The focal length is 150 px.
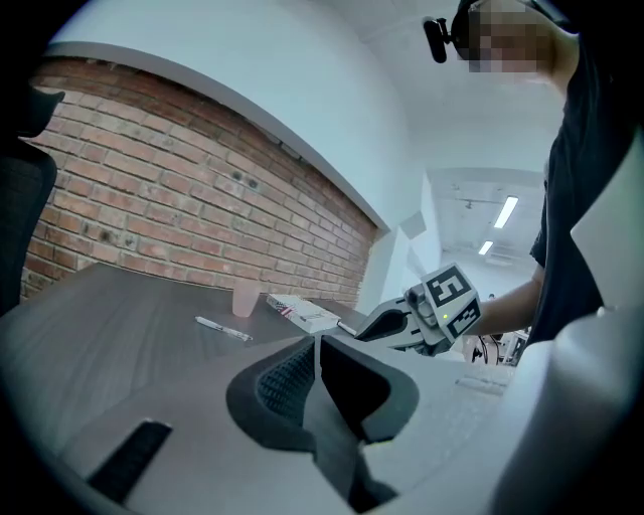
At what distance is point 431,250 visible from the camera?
9.068 feet

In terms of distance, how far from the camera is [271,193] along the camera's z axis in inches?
24.79

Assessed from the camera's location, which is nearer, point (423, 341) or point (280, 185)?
point (423, 341)

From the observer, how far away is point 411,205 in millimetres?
1141

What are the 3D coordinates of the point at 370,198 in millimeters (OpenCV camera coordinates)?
(319, -395, 917)

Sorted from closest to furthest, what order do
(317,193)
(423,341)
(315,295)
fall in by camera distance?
(423,341) < (317,193) < (315,295)

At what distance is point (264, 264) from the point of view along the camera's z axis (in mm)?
667

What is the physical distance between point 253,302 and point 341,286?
0.753m

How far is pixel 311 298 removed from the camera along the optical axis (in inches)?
35.47

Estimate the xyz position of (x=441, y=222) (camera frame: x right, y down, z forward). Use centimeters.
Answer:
(304.0, -94.7, 323.6)

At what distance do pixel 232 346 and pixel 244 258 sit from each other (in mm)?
411

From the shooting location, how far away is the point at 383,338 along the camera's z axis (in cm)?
20.9

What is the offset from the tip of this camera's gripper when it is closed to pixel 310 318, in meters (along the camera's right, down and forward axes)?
(-0.042, 0.135, 0.364)

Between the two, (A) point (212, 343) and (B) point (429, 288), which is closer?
(B) point (429, 288)

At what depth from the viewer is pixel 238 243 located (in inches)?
22.68

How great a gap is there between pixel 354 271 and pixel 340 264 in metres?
0.197

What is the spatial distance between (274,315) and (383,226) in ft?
3.533

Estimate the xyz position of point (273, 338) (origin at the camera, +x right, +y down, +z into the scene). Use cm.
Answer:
(-11.9, 19.6, 34.9)

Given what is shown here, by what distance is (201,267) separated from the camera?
0.488 metres

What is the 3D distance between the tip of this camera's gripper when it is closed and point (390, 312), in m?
0.175

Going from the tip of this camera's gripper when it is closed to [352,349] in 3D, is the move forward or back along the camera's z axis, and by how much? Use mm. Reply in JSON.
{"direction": "back", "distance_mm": 27}

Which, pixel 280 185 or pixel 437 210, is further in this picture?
pixel 437 210

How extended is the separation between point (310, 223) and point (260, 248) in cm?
30.6

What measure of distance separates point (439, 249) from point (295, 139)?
486.5 centimetres

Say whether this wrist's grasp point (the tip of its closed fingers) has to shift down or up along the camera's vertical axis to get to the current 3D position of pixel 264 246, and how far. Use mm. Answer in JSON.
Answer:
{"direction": "up", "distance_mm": 112}

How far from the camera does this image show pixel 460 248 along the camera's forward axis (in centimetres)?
366.4

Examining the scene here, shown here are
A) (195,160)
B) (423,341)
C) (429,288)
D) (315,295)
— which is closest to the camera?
(423,341)
